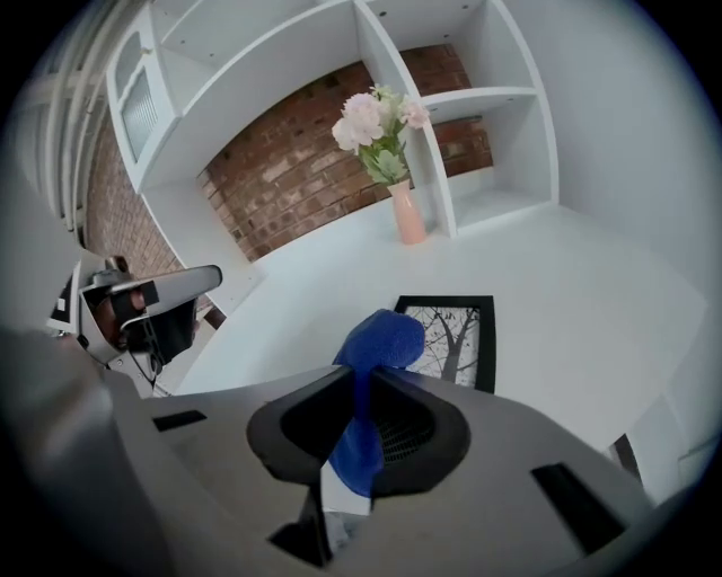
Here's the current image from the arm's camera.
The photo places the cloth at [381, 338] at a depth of 11.3cm.
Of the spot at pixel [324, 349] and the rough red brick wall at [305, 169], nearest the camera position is the spot at pixel [324, 349].
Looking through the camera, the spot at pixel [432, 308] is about 18.7cm away.
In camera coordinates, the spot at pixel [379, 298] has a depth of 26.1cm.
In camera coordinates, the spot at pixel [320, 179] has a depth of 52.4cm.
